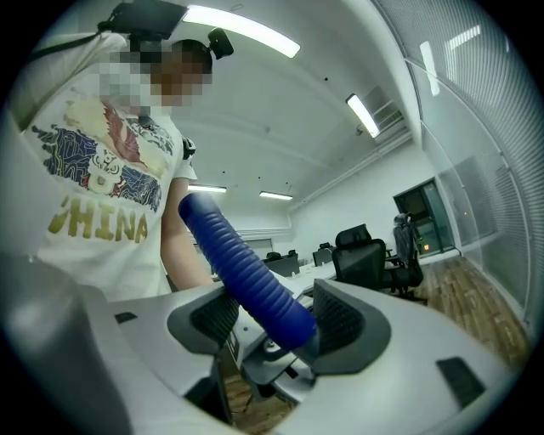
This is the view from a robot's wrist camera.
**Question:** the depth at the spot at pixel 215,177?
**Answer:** 349.5 centimetres.

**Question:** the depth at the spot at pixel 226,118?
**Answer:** 204.2 centimetres.

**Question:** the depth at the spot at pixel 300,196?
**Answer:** 511.0 centimetres.

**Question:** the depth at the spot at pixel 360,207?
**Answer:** 330.3 centimetres.

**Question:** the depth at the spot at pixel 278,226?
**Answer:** 528.1 centimetres.

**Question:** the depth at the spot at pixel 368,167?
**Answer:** 303.8 centimetres.

